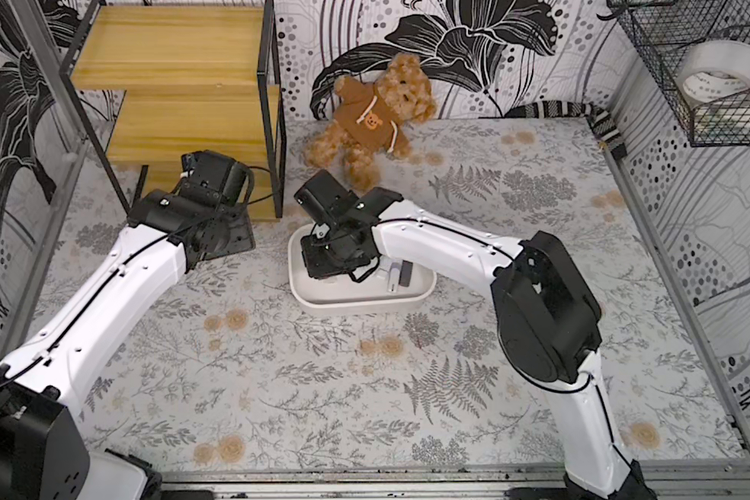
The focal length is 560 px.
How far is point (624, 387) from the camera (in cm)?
86.6
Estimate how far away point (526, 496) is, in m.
0.765
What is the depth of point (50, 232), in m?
1.114
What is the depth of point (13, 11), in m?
1.011
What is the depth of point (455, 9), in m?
1.076
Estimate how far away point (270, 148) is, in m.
0.910
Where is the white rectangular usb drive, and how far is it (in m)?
(401, 370), 0.885 m
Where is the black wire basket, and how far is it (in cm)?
(709, 20), 91.7 cm
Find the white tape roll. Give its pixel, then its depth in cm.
(714, 67), 72.9 cm
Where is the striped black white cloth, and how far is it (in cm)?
(602, 123), 123.1 cm
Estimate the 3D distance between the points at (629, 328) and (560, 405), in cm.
42.2
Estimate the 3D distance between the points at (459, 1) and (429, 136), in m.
0.291
